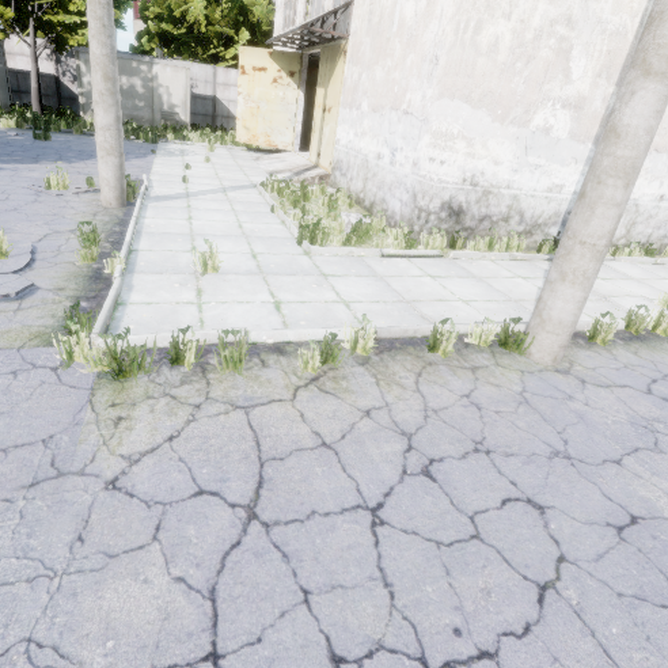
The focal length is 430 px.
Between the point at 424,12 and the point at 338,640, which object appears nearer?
the point at 338,640

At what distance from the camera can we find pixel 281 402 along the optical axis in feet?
13.2

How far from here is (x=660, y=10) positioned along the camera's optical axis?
385 cm

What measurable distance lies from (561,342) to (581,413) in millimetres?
986

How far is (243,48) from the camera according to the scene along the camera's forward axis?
17601 millimetres

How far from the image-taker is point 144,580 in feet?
8.17

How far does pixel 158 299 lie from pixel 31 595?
12.1ft

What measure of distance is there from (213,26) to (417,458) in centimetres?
3003

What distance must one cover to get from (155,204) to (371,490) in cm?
857

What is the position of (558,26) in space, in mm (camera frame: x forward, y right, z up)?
(7912, 4191, 5762)

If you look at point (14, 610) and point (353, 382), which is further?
point (353, 382)

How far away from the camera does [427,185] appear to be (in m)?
8.96

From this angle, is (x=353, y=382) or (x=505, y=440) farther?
(x=353, y=382)

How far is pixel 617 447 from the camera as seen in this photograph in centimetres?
421

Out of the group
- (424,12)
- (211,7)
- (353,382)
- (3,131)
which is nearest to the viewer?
(353,382)

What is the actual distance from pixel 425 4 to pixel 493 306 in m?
6.68

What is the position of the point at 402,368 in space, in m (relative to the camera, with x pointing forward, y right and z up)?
(4.87, 0.75, -0.37)

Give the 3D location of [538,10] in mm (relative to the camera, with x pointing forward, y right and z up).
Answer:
(7651, 3701, 5890)

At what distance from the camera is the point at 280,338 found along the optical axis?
4932mm

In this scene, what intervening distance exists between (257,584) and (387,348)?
3.13 metres

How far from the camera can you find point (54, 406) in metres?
3.55

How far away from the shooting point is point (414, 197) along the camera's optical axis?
944cm

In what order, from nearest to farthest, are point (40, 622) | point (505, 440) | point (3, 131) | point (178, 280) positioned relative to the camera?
1. point (40, 622)
2. point (505, 440)
3. point (178, 280)
4. point (3, 131)
